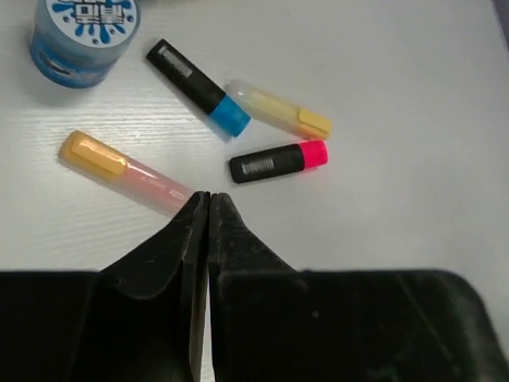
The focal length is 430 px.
fingertips → the orange highlighter at x=84, y=153 (cm): 18.4
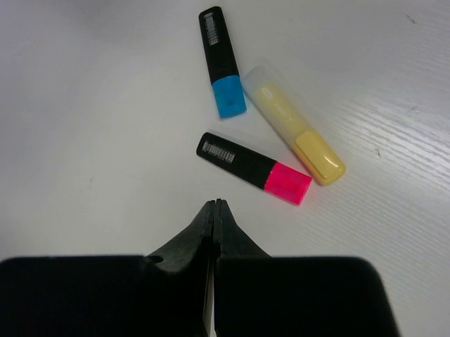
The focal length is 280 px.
fingertips → the blue highlighter pen at x=222, y=67 (cm): 15.0
